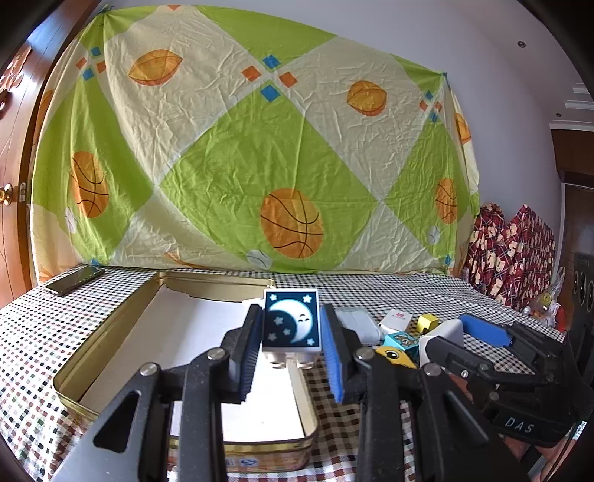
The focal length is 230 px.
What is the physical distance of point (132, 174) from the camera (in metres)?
0.40

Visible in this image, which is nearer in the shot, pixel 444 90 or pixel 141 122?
pixel 141 122

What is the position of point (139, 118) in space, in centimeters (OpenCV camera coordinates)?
(-33.4, -30.1, 35.3)

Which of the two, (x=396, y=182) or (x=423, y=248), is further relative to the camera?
(x=423, y=248)

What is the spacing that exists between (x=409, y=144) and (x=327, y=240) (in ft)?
1.29

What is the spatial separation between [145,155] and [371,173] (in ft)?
1.79

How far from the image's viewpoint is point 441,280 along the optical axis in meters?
0.57

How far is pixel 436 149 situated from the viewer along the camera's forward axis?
1.891ft

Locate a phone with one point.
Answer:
[75, 279]

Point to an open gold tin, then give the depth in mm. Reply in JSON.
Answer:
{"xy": [111, 335], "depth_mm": 172}

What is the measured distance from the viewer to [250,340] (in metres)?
0.09

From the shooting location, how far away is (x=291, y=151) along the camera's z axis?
470 millimetres

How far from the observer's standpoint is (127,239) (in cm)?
42.4

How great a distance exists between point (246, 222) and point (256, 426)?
40.5 cm

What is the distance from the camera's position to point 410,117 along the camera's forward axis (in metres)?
0.53

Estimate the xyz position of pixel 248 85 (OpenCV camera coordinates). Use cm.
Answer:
(-9.6, -38.2, 40.6)

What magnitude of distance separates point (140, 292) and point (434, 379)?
0.32 meters

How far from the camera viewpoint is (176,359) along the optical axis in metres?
0.20

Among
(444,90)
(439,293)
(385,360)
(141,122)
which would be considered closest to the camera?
(385,360)
